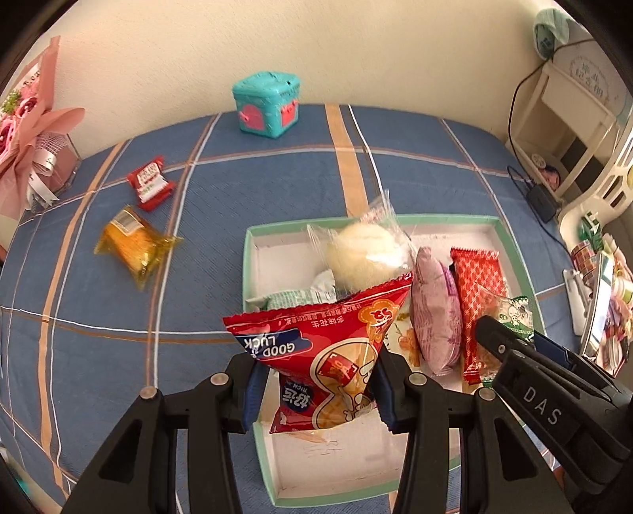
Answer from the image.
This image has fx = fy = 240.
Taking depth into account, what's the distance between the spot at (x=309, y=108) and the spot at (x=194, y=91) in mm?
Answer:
235 millimetres
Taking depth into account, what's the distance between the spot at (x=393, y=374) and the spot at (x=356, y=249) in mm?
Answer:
111 millimetres
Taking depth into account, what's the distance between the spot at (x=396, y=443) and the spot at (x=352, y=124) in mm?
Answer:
419 millimetres
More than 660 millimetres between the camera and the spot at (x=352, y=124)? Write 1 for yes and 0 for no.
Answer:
0
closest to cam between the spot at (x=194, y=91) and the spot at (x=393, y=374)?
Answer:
the spot at (x=393, y=374)
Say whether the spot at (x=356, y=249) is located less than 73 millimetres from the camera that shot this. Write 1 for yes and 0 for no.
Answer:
0
